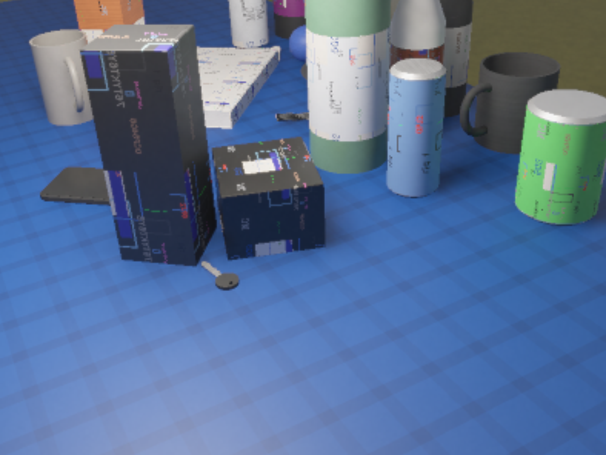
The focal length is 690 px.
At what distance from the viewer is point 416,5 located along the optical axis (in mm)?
746

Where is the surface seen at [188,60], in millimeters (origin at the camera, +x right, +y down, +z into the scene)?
(-96, -140, 567)

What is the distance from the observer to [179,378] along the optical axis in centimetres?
51.4

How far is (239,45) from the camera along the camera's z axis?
1.143 meters

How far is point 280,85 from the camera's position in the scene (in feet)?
3.294

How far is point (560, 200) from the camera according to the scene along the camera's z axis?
0.650 meters

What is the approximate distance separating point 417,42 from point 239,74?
12.28 inches

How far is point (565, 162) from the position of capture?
2.063ft

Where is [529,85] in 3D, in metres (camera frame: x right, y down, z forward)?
(0.241, -0.152, 0.749)

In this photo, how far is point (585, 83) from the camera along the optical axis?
100.20 inches

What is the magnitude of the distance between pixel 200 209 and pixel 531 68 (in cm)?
43.6

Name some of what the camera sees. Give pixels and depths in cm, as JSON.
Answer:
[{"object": "can", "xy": [416, 126], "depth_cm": 67.2}, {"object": "box", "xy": [268, 197], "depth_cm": 60.9}, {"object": "mug", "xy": [506, 97], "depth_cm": 76.2}]

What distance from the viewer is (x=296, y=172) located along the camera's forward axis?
631 mm

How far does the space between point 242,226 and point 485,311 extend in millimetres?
216
